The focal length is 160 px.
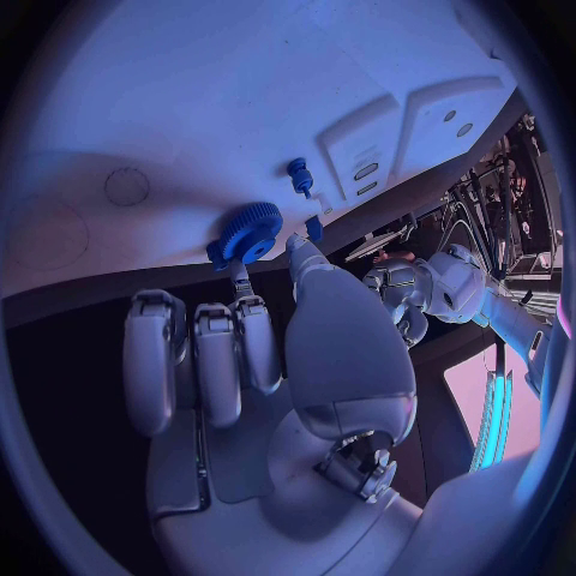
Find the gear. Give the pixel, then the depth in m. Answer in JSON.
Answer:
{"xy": [245, 229], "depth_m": 0.123}

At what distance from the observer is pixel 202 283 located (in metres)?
0.278

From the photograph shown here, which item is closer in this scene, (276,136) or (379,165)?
(276,136)

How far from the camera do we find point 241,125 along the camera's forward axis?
2.26 inches

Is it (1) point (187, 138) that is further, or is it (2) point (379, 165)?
(2) point (379, 165)

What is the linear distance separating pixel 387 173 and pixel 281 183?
11.2 cm

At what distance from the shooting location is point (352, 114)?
67mm

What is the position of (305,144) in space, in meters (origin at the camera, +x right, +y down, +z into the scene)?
(0.013, -0.069, 0.083)

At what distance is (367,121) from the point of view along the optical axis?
67 mm

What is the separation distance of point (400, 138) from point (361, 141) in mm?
49

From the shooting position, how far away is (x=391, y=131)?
7.6 centimetres

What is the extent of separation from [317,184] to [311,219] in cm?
6.7

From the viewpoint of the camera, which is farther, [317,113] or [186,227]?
[186,227]

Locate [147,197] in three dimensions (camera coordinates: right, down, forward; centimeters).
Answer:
(-7.3, -3.9, 6.3)

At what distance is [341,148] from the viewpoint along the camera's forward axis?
8.3 centimetres

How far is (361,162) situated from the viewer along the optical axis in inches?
4.05

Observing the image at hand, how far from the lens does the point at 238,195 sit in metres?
0.103
